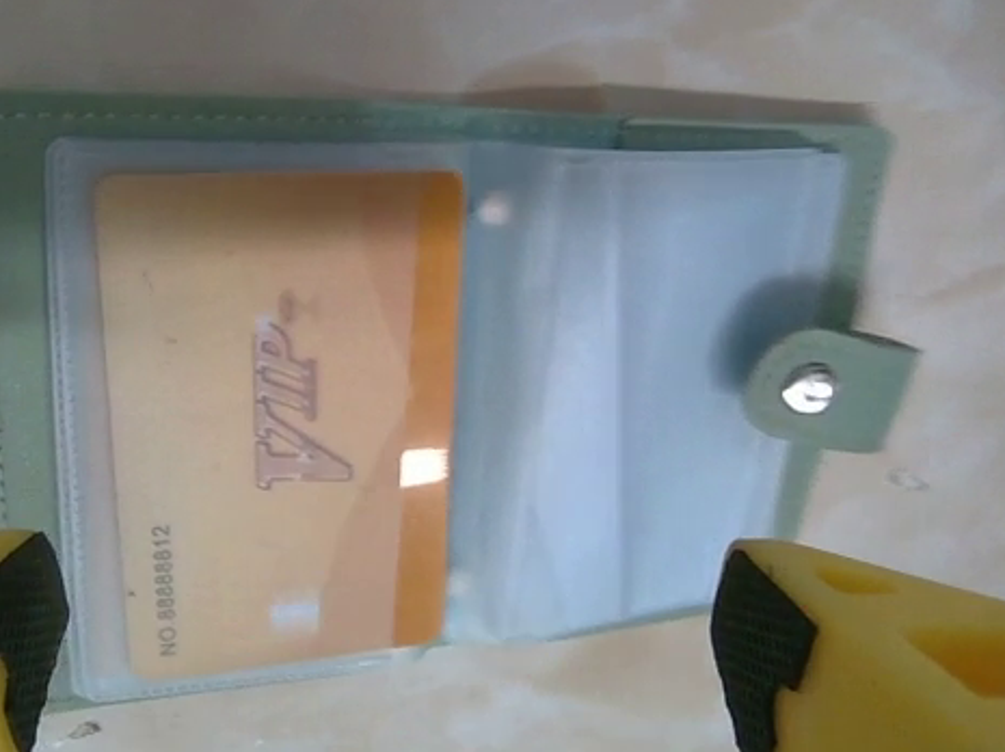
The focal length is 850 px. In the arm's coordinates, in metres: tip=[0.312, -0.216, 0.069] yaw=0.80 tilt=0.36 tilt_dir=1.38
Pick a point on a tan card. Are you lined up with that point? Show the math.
Tan card: pixel (279, 303)
Going straight down, the gripper lands at: (302, 411)
Error right in the picture ~ -0.003 m
Error up in the picture ~ 0.018 m
Picture right, in the arm's axes = (cos(yaw), sin(yaw)) = (cos(0.80), sin(0.80)) = (0.697, 0.717)
Picture up, in the arm's axes = (-sin(yaw), cos(yaw)) = (-0.717, 0.697)
Move = error right * picture right + error up * picture up = -0.003 * (0.697, 0.717) + 0.018 * (-0.717, 0.697) = (-0.015, 0.010) m
New position = tip + move = (0.312, -0.216) + (-0.015, 0.010) = (0.297, -0.206) m
Distance to move = sqrt((-0.015)**2 + 0.010**2) = 0.018 m
Lined up (within 0.02 m)? 0.018 < 0.02, so yes
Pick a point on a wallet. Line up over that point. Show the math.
Wallet: pixel (353, 383)
Going straight down, the gripper lands at: (302, 411)
Error right in the picture ~ 0.009 m
Error up in the picture ~ 0.004 m
Picture right, in the arm's axes = (cos(yaw), sin(yaw)) = (cos(0.80), sin(0.80)) = (0.697, 0.717)
Picture up, in the arm's axes = (-sin(yaw), cos(yaw)) = (-0.717, 0.697)
Move = error right * picture right + error up * picture up = 0.009 * (0.697, 0.717) + 0.004 * (-0.717, 0.697) = (0.003, 0.009) m
New position = tip + move = (0.312, -0.216) + (0.003, 0.009) = (0.315, -0.207) m
Distance to move = sqrt(0.003**2 + 0.009**2) = 0.009 m
Lined up already (within 0.02 m)? 0.009 < 0.02, so yes
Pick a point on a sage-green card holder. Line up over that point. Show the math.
Sage-green card holder: pixel (664, 361)
Going straight down, the gripper lands at: (302, 411)
Error right in the picture ~ 0.073 m
Error up in the picture ~ -0.003 m
Picture right, in the arm's axes = (cos(yaw), sin(yaw)) = (cos(0.80), sin(0.80)) = (0.697, 0.717)
Picture up, in the arm's axes = (-sin(yaw), cos(yaw)) = (-0.717, 0.697)
Move = error right * picture right + error up * picture up = 0.073 * (0.697, 0.717) + (-0.003) * (-0.717, 0.697) = (0.053, 0.050) m
New position = tip + move = (0.312, -0.216) + (0.053, 0.050) = (0.365, -0.166) m
Distance to move = sqrt(0.053**2 + 0.050**2) = 0.073 m
Lined up already (within 0.02 m)? 0.073 >= 0.02, so no
